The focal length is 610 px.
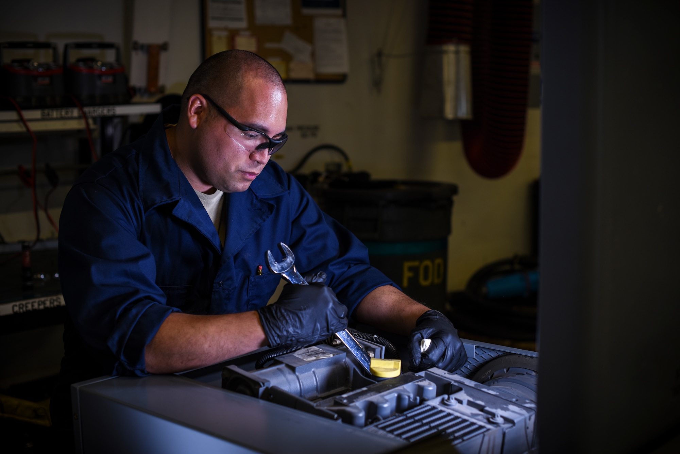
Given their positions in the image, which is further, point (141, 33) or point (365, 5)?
point (365, 5)

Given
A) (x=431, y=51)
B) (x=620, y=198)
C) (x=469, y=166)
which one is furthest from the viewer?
(x=469, y=166)

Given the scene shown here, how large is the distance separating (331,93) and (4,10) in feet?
5.25

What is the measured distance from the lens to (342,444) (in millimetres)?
694

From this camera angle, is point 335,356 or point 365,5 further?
point 365,5

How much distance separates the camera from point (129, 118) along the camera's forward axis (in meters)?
2.68

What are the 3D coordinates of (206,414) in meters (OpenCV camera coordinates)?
(-0.17, 0.24, 0.79)

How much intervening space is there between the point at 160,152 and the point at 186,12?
1.77 meters

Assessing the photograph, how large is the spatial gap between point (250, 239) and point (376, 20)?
8.02ft

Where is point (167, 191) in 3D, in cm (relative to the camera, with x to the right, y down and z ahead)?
(-35, -7, 124)

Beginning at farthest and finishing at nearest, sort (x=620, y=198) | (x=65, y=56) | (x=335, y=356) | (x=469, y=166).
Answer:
(x=469, y=166), (x=65, y=56), (x=335, y=356), (x=620, y=198)

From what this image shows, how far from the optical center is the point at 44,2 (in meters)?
2.46

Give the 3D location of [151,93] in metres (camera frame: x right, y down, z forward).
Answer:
(-0.84, -0.60, 2.74)

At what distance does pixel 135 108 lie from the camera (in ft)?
7.53

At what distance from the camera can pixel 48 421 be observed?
1.94 m

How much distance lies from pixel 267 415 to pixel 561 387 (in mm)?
399

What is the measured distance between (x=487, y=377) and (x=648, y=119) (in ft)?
2.32

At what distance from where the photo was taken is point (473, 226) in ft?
13.7

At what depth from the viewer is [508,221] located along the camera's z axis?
438cm

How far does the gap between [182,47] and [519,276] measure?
2448 millimetres

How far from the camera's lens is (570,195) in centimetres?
49

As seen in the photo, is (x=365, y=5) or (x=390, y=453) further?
(x=365, y=5)

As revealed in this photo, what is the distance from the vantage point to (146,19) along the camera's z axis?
267 cm
